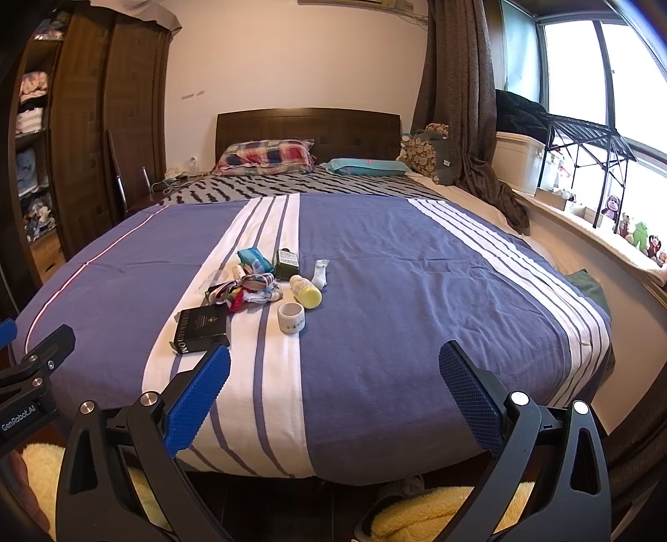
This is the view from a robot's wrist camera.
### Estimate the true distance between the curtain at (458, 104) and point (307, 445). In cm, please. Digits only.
180.0

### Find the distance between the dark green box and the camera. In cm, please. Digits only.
43.0

